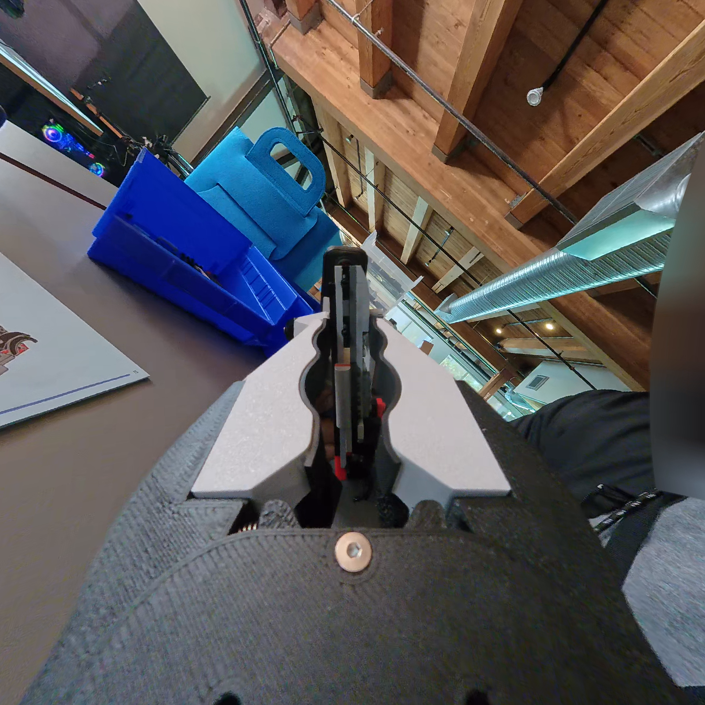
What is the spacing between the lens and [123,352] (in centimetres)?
21.5

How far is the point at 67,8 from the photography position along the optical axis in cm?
251.7

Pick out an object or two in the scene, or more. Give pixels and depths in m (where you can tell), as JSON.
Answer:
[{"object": "dark blue plastic bin", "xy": [183, 248]}, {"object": "brown counter", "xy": [76, 477], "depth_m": 0.128}, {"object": "open instruction booklet", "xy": [57, 362], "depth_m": 0.164}, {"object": "lighter blue felt bag", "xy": [267, 191], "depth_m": 0.632}, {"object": "ribbed silver duct", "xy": [553, 282], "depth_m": 2.759}]

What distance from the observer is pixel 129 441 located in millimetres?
161

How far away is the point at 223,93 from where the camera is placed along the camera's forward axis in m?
4.127

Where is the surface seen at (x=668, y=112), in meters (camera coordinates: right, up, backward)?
(2.142, 1.625, -2.003)

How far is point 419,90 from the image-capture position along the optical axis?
3.524 meters

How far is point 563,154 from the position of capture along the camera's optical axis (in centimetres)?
278.1

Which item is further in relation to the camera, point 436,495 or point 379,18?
point 379,18

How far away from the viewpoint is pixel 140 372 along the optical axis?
20.8 cm

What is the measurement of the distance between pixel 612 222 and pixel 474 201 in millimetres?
2301

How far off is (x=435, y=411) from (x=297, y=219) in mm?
646

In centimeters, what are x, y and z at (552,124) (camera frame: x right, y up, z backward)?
(178.7, 203.3, -263.9)

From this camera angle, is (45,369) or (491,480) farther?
(45,369)

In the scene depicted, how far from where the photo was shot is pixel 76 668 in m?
0.042

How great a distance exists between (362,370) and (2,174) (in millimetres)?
414

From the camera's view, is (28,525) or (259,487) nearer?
(259,487)

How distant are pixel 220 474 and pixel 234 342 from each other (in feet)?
1.182
